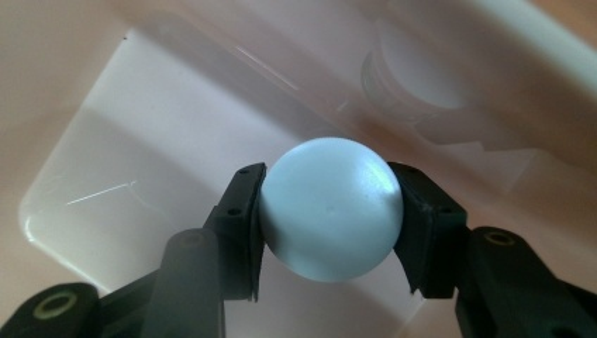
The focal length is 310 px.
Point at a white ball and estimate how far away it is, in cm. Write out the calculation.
Location: (330, 200)
Endpoints: (259, 209), (401, 209)
Size in pixels = 401 - 259 = 142 px
Actual size ≈ 4.0 cm
Depth = focal length * actual size / size in pixels = 310 * 4.0 / 142 = 8.7 cm
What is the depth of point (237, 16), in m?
0.15
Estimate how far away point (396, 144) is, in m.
0.15
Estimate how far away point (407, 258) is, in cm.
8.4
